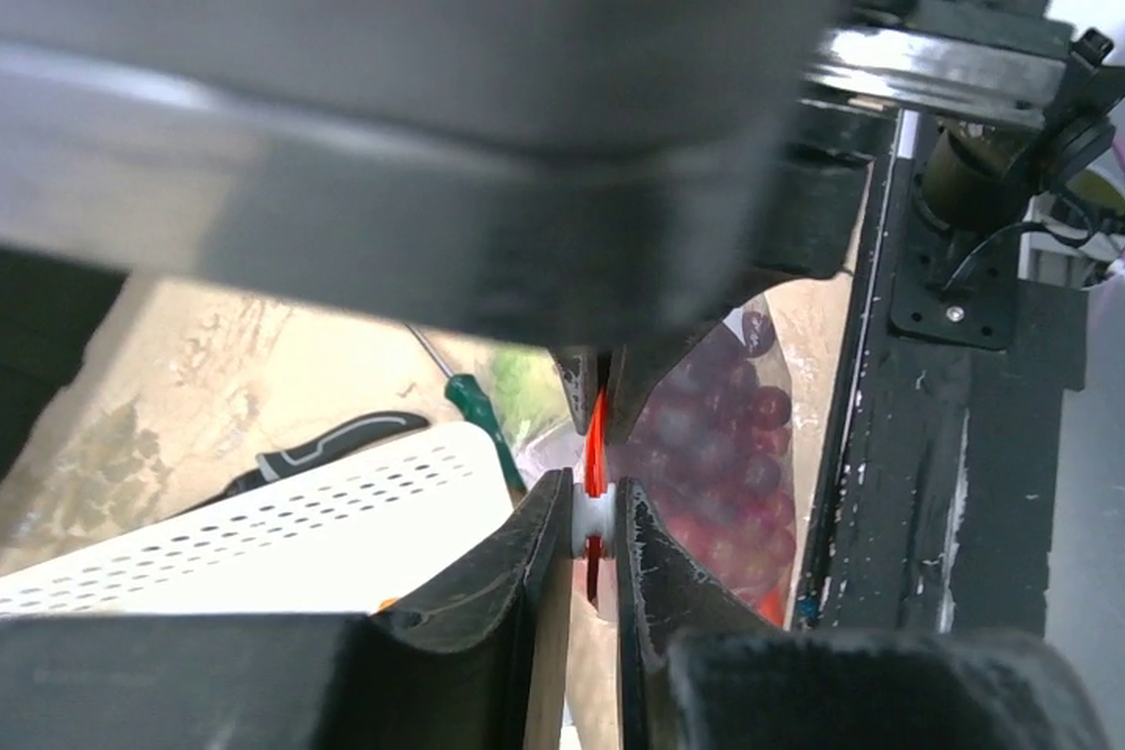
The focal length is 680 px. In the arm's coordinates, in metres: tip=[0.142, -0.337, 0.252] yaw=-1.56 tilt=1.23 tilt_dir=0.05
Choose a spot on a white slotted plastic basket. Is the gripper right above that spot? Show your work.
White slotted plastic basket: pixel (332, 539)
Going straight down, the gripper lands at: (661, 589)
Error right in the image ≈ -0.189 m
Error up in the image ≈ 0.028 m
Image right, in the arm's axes = (cos(yaw), sin(yaw)) = (cos(-1.56), sin(-1.56)) = (0.011, -1.000)
Image up, in the arm's axes = (-sin(yaw), cos(yaw)) = (1.000, 0.011)
Move = error right × image right + error up × image up = -0.189 × (0.011, -1.000) + 0.028 × (1.000, 0.011) = (0.026, 0.189) m
Target = tip + move = (0.142, -0.337) + (0.026, 0.189) = (0.168, -0.148) m
Length of the move = √(0.026² + 0.189²) = 0.191 m
Lined up (within 0.02 m)? 0.191 ≥ 0.02, so no
